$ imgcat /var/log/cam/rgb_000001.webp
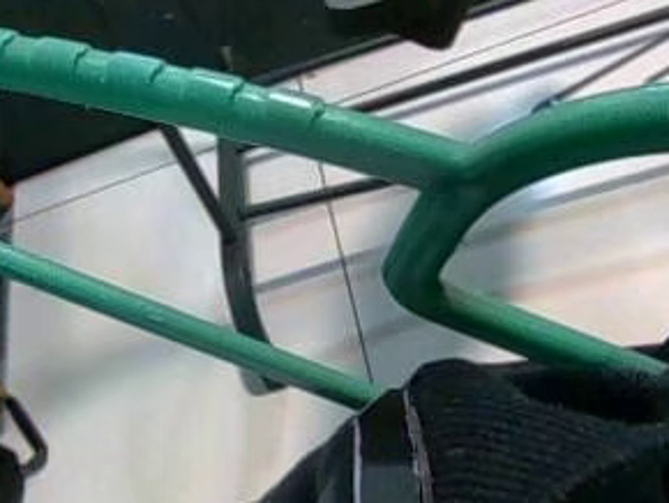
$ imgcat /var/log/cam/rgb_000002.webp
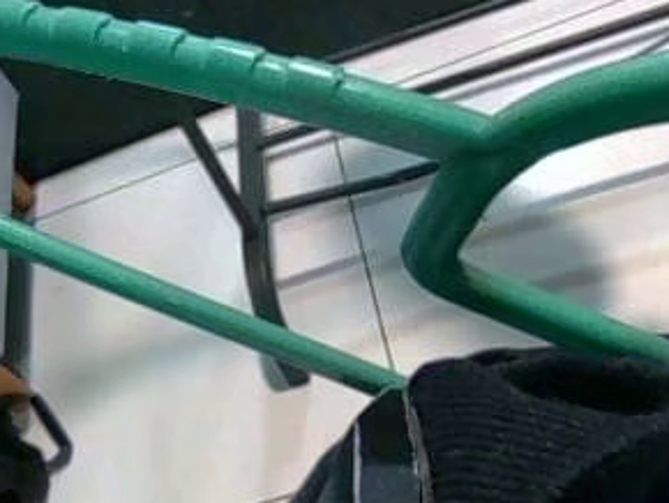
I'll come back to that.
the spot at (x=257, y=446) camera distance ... 1.03 m
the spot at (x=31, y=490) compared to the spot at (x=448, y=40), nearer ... The spot at (x=31, y=490)
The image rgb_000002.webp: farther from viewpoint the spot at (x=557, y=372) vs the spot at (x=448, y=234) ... The spot at (x=448, y=234)
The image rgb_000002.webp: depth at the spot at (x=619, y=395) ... 0.09 m
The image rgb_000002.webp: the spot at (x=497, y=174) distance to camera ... 0.11 m
